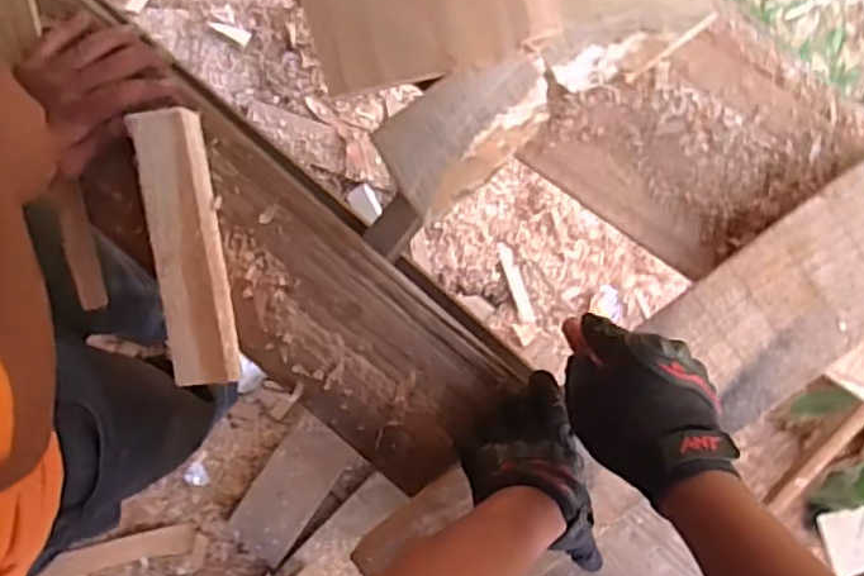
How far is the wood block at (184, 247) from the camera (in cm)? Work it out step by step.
Endpoints: (161, 109), (212, 384)
True size: about 24.8 cm
Size in the image = sqrt((212 - 161)^2 + (384 - 109)^2) = 280 px
Focal length: about 750 px
Depth = focal length * true size / size in the image = 750 * 24.8 / 280 = 66.4 cm
